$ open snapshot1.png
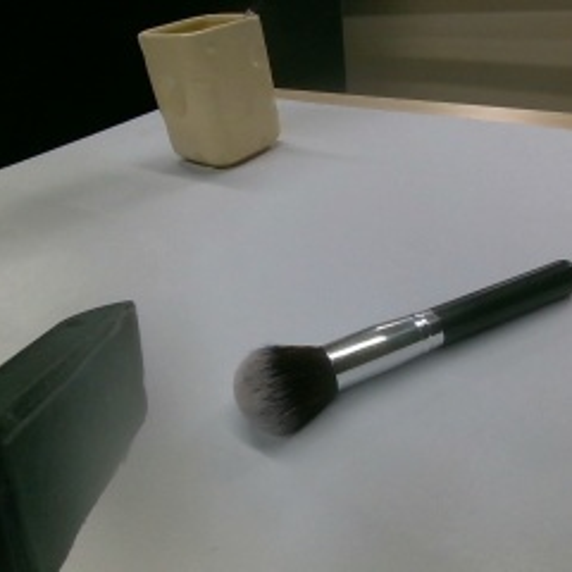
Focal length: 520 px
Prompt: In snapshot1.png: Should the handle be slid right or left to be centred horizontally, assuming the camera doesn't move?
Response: left

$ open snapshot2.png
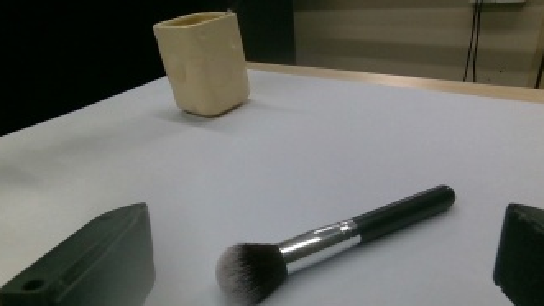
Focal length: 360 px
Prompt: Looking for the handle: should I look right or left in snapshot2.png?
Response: right

